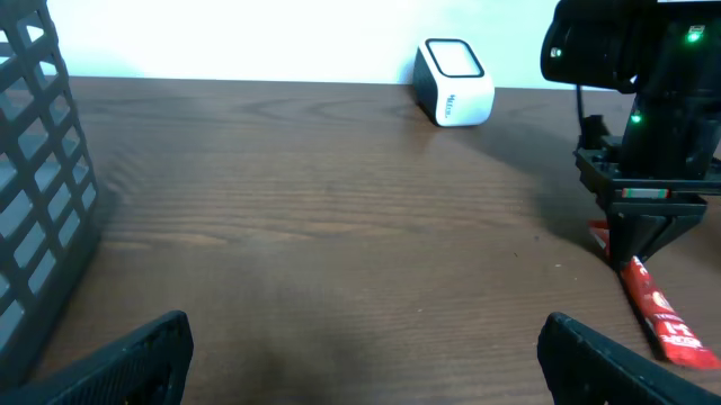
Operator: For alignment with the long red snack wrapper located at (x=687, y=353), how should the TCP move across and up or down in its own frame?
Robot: Right: 23.1 centimetres, down: 13.8 centimetres
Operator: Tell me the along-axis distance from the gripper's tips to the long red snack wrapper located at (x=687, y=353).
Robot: About 11.4 centimetres
